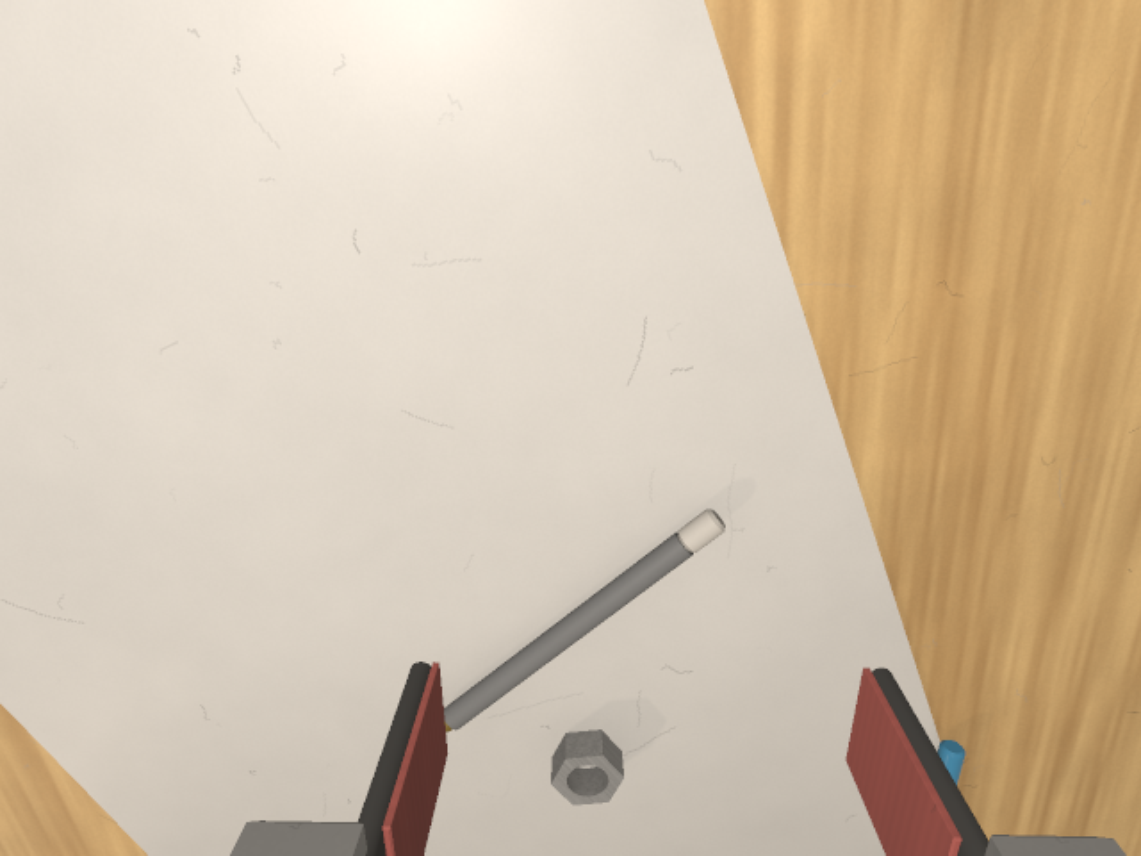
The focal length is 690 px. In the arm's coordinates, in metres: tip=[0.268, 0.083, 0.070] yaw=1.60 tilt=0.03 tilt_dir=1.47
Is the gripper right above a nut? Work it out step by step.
Nut: at (587, 780)
Where the gripper would land: (615, 499)
Offset right in the image ≈ -0.008 m
Offset up in the image ≈ -0.096 m
Image right, in the arm's axes = (cos(yaw), sin(yaw)) = (cos(1.60), sin(1.60)) = (-0.029, 1.000)
Image up, in the arm's axes = (-sin(yaw), cos(yaw)) = (-1.000, -0.029)
Move = offset right × image right + offset up × image up = -0.008 × (-0.029, 1.000) + (-0.096) × (-1.000, -0.029) = (0.096, -0.005) m
New position = tip + move = (0.268, 0.083) + (0.096, -0.005) = (0.364, 0.078) m
Distance to move = √(0.096² + (-0.005)²) = 0.096 m
Lined up (within 0.02 m)? 0.096 ≥ 0.02, so no
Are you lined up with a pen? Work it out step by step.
Pen: at (585, 617)
Where the gripper would land: (615, 499)
Offset right in the image ≈ -0.008 m
Offset up in the image ≈ -0.033 m
Image right, in the arm's axes = (cos(yaw), sin(yaw)) = (cos(1.60), sin(1.60)) = (-0.029, 1.000)
Image up, in the arm's axes = (-sin(yaw), cos(yaw)) = (-1.000, -0.029)
Move = offset right × image right + offset up × image up = -0.008 × (-0.029, 1.000) + (-0.033) × (-1.000, -0.029) = (0.033, -0.007) m
New position = tip + move = (0.268, 0.083) + (0.033, -0.007) = (0.301, 0.076) m
Distance to move = √(0.033² + (-0.007)²) = 0.034 m
Lined up (within 0.02 m)? 0.034 ≥ 0.02, so no
